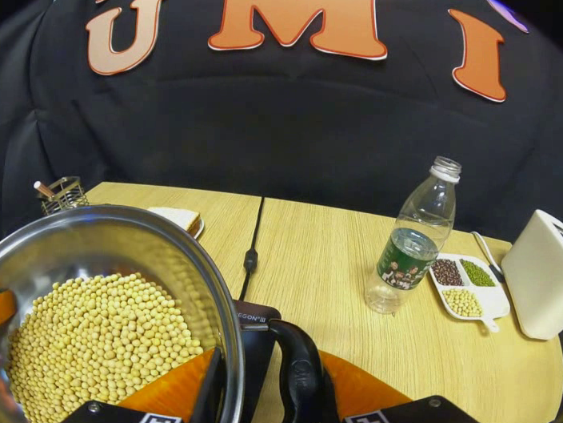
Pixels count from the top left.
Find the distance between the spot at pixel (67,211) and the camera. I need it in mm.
Roughly 177 millimeters from the viewpoint.
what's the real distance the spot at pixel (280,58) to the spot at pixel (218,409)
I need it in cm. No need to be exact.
I'd say 56 centimeters.
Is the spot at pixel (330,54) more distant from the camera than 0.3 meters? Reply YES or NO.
YES
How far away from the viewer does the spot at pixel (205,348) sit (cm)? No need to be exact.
It's about 16 centimeters away.
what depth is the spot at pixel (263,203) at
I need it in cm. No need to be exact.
The camera is 52 centimeters from the spot at pixel (263,203).
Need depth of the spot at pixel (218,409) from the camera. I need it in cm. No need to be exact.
About 8 centimeters from the camera.
